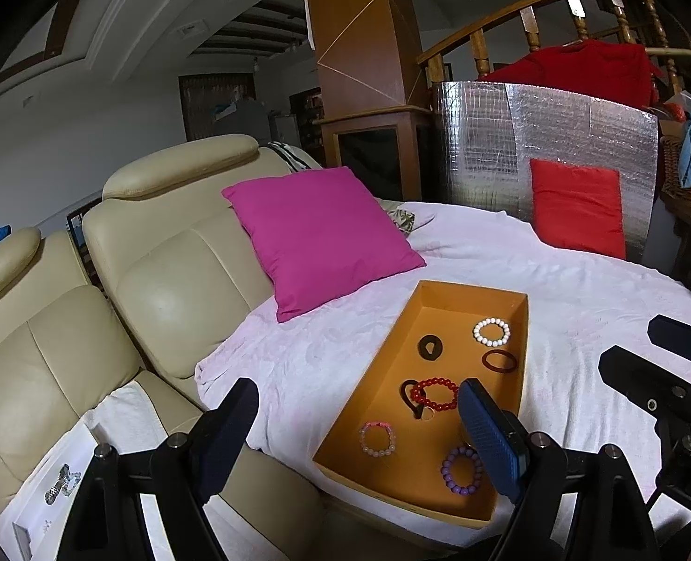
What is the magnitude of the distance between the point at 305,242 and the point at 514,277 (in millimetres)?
493

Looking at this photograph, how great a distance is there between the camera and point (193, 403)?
20.41 inches

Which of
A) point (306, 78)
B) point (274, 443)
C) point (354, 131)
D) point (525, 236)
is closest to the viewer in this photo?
point (274, 443)

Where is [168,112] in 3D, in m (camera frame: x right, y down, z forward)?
(-2.595, -2.528, 3.079)

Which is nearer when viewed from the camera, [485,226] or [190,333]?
[190,333]

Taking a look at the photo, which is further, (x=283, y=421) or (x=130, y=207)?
(x=130, y=207)

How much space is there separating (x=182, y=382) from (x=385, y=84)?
1170 mm

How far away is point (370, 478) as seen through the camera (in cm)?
27.4

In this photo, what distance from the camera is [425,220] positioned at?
827 millimetres

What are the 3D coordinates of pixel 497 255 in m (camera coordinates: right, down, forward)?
(0.416, -0.077, 0.712)

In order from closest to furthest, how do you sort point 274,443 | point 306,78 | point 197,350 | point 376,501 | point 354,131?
point 376,501, point 274,443, point 197,350, point 354,131, point 306,78

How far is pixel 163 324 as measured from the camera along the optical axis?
50.9 cm

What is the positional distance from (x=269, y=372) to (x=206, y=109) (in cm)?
473.0

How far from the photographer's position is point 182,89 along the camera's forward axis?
3117 millimetres

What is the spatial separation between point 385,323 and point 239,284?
33.3 cm

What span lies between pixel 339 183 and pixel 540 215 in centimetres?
73.0

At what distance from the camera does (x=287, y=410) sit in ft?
1.32

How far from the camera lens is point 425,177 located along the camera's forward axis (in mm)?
1125

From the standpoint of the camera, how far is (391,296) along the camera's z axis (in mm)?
610

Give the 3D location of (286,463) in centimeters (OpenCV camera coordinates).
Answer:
(-9.1, 26.8, 35.5)

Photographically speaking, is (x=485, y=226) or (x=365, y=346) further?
(x=485, y=226)

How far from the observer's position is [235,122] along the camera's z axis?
3767 millimetres

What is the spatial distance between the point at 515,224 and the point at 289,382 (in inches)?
30.51
